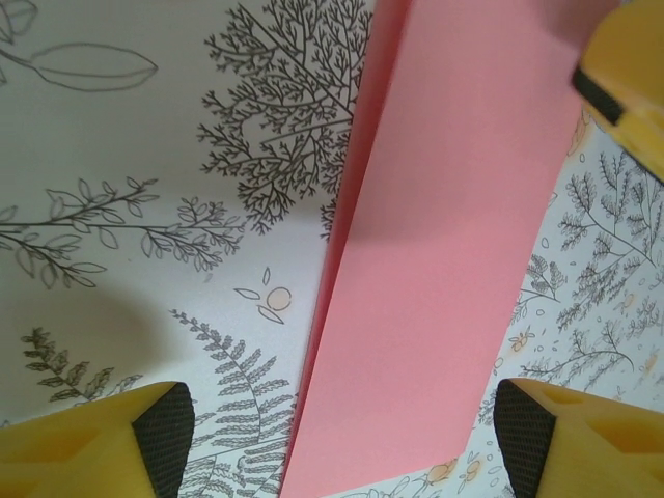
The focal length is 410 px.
the pink paper sheet at pixel column 480, row 111 offset from fingertips - right by 0.044 m, up by 0.056 m, forward by 0.064 m
